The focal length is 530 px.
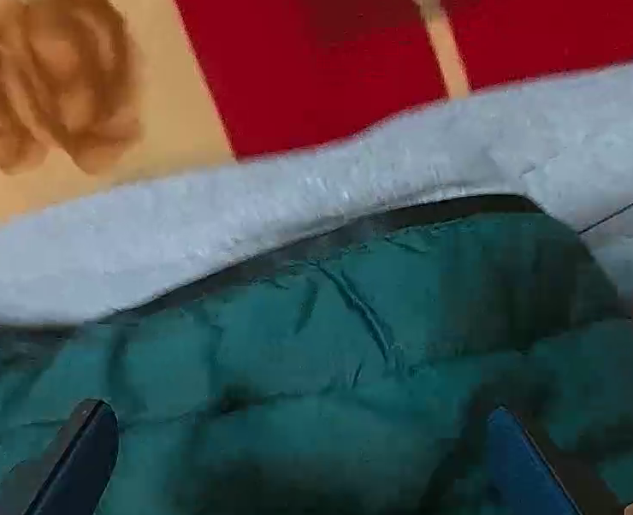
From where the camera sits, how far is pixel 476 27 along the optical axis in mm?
259

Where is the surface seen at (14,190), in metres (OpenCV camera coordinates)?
(-0.245, -0.056, 0.379)

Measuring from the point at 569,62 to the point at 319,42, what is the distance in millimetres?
141

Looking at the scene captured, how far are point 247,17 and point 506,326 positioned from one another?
0.739 feet

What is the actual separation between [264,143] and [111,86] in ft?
0.380

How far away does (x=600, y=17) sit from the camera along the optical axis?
0.235 m

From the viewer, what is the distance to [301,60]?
0.955ft

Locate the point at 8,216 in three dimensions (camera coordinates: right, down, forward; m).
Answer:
(-0.257, -0.035, 0.390)

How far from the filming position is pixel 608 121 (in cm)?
22.4

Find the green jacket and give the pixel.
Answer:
[290, 386]

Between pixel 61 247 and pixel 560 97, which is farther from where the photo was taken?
pixel 61 247

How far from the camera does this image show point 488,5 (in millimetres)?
252

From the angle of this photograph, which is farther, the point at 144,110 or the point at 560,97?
the point at 144,110

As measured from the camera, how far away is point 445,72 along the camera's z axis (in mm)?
274

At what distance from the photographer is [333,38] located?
28.2 centimetres

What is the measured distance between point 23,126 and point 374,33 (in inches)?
10.68

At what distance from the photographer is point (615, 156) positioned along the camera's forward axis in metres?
0.217

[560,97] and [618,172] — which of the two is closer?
[618,172]
